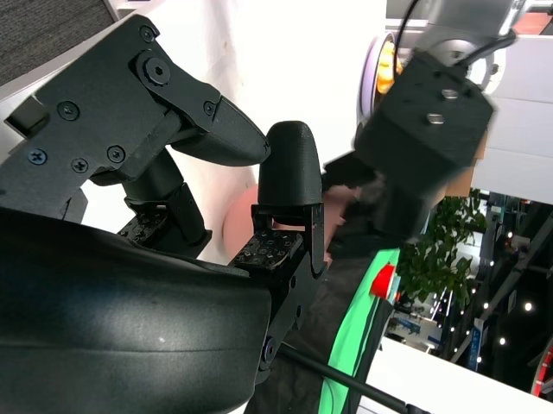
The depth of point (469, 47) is 8.1 in.
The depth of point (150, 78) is 3.4 in.
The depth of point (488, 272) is 197.1 in.
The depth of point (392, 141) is 6.2 in.
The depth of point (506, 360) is 188.7 in.
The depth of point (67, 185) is 2.8 in.
